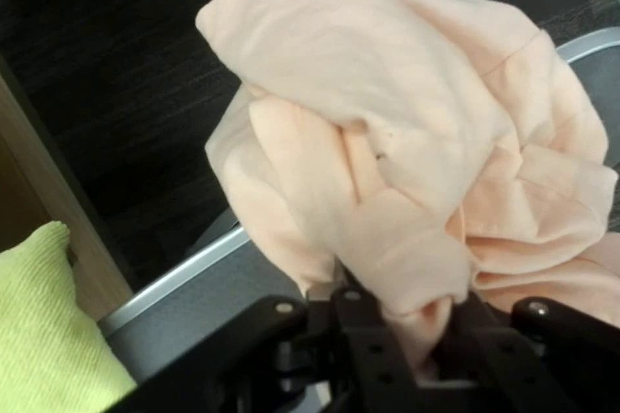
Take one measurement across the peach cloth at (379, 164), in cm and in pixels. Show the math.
Real size ≈ 14.1 cm
Opposite edges: (220, 181), (607, 142)
Apparent size = √((607 − 220)² + (181 − 142)²) = 389 px
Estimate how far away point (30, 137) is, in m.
0.537
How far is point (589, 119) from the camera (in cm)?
17.3
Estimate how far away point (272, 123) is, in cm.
15.9
